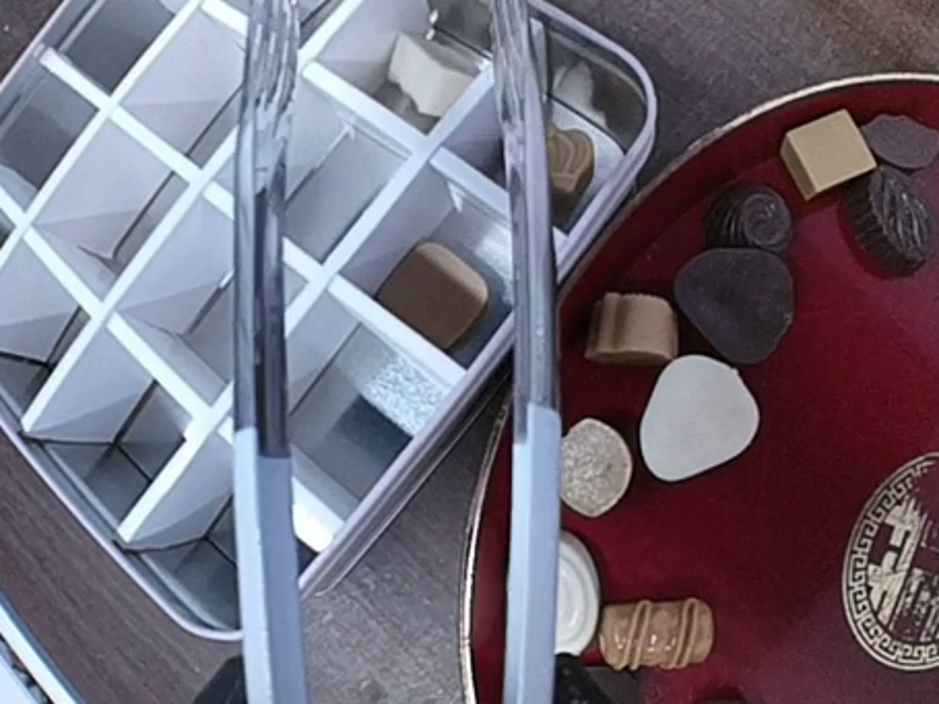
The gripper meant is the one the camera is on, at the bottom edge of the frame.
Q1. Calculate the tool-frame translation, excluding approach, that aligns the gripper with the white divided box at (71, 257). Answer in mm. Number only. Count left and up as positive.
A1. 100, 23

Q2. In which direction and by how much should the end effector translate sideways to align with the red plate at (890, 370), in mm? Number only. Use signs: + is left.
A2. -152

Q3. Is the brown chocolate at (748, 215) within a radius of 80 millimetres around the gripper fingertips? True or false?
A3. false

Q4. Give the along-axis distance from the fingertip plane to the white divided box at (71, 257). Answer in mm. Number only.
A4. 127

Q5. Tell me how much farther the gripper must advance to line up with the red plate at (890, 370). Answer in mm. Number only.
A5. 93

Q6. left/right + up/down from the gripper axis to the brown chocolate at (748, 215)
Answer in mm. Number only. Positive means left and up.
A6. -99, 40

